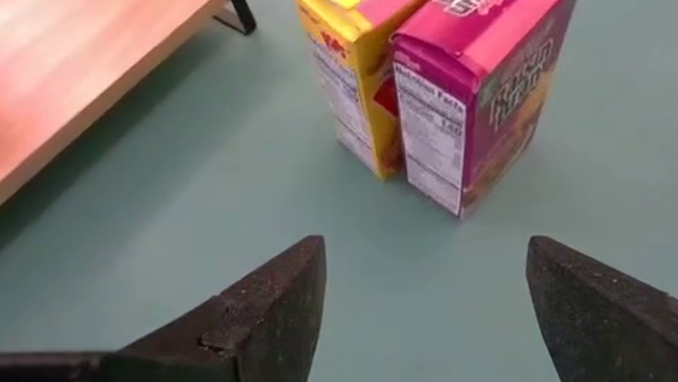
For the spot at pixel <164, 24> versus the spot at pixel <331, 379>, the deeper object is the spot at pixel <164, 24>.
For the spot at pixel <531, 187> versus the spot at pixel <546, 18>, the deeper object is the spot at pixel <531, 187>.
For the spot at pixel <653, 191> versus the spot at pixel <569, 362>, the deeper object is the spot at pixel <653, 191>.
Relative to the camera, the spot at pixel <579, 139> sits at a depth of 27.4 cm.
In the real scene, the spot at pixel <331, 379> and the spot at pixel <546, 18> are separated by 19.5 cm, point to point.
